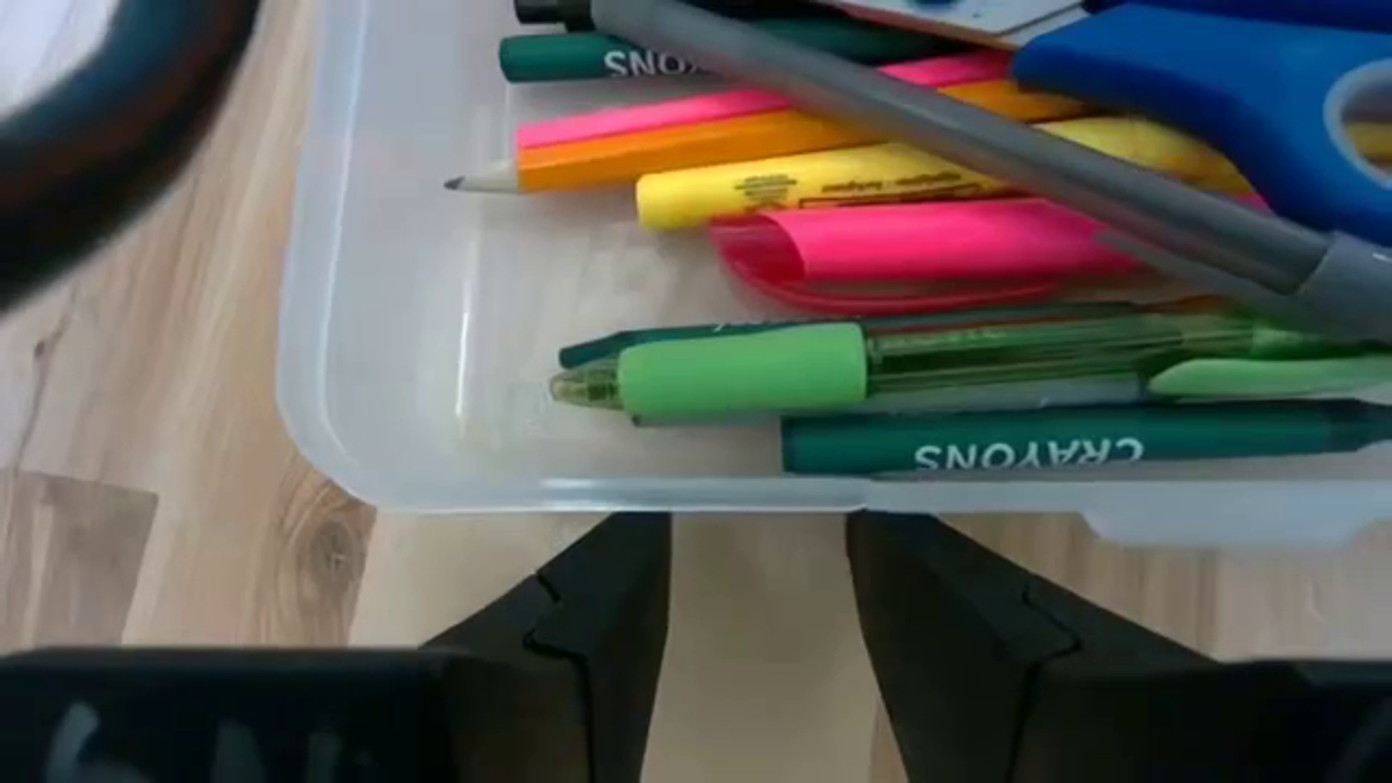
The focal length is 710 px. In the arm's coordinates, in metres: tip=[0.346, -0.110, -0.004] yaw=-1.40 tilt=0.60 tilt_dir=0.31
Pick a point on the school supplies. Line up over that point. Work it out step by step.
School supplies: at (914, 240)
Going straight down, the gripper lands at: (767, 524)
Offset right in the image ~ 0.023 m
Offset up in the image ~ 0.040 m
Image right, in the arm's axes = (cos(yaw), sin(yaw)) = (cos(-1.40), sin(-1.40)) = (0.170, -0.985)
Image up, in the arm's axes = (-sin(yaw), cos(yaw)) = (0.985, 0.170)
Move = offset right * image right + offset up * image up = 0.023 * (0.170, -0.985) + 0.040 * (0.985, 0.170) = (0.043, -0.016) m
New position = tip + move = (0.346, -0.110) + (0.043, -0.016) = (0.389, -0.126) m
Distance to move = sqrt(0.043**2 + (-0.016)**2) = 0.046 m
Lined up before the move (within 0.02 m)? 0.046 >= 0.02, so no
